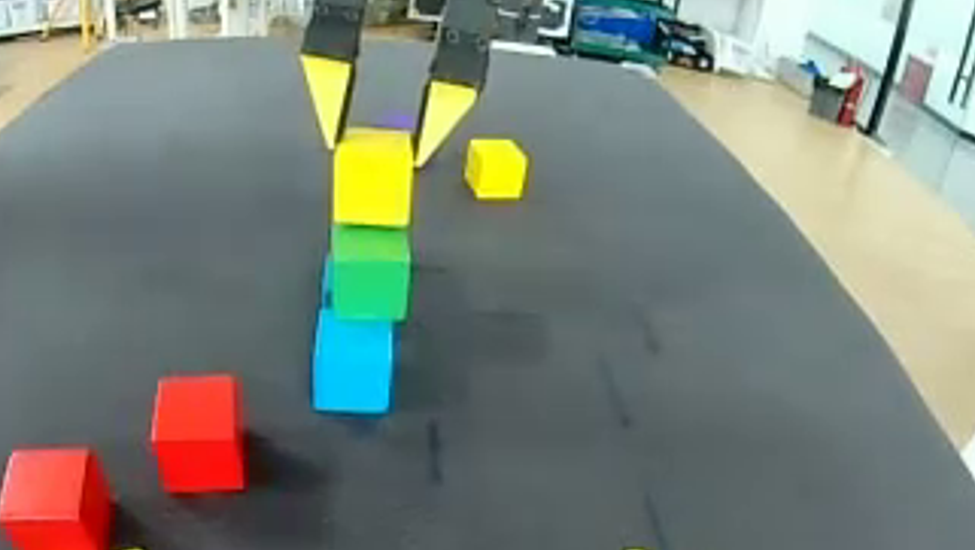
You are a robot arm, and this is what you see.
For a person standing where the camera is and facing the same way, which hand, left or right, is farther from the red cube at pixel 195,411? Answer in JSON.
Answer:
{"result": "right"}
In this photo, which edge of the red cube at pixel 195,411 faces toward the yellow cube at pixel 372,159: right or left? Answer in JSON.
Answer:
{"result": "right"}
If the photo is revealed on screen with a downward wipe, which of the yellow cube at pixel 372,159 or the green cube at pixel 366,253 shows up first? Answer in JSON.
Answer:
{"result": "the yellow cube"}
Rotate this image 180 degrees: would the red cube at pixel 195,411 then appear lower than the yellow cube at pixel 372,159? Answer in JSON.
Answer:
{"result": "no"}
